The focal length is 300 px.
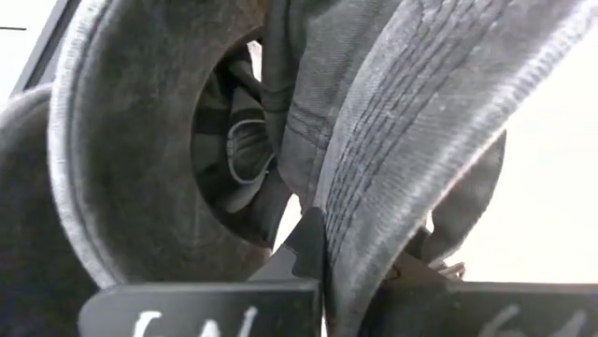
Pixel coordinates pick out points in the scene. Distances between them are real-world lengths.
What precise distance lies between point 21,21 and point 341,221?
254mm

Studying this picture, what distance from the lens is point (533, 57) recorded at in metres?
0.045

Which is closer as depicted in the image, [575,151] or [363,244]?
[363,244]

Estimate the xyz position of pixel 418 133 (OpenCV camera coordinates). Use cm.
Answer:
(2.4, -0.8, 6.2)

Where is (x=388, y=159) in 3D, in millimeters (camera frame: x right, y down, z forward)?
(20, -3, 69)

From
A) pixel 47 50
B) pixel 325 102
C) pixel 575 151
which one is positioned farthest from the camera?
pixel 575 151

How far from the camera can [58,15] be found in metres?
0.198

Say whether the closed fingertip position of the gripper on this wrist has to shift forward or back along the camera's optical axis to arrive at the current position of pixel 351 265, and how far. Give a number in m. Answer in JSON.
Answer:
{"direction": "back", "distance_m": 0.041}

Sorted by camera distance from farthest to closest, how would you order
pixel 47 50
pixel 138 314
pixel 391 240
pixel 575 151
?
1. pixel 575 151
2. pixel 47 50
3. pixel 391 240
4. pixel 138 314

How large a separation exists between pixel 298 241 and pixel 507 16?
0.062m

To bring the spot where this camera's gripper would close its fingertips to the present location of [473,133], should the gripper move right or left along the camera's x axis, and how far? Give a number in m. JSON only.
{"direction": "right", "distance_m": 0.019}

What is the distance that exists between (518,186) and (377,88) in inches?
9.05

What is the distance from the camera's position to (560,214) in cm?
25.4

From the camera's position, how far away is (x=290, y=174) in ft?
0.472

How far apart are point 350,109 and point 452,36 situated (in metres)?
0.041

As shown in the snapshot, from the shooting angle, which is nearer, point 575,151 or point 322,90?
point 322,90

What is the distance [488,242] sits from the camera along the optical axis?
261 millimetres

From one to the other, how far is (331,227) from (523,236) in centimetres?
25.6

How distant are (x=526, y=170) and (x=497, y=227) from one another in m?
0.053

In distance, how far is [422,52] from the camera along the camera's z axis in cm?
6.9

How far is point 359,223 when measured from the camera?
72 mm

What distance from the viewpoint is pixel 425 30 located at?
7.0cm

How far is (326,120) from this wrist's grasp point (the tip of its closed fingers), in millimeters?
41

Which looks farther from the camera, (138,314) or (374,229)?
(374,229)

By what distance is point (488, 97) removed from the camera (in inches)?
1.94

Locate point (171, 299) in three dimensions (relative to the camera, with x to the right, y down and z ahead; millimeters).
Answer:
(-15, 15, 34)

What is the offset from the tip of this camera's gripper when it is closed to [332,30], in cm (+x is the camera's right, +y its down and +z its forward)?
(0.2, -7.3, 0.6)
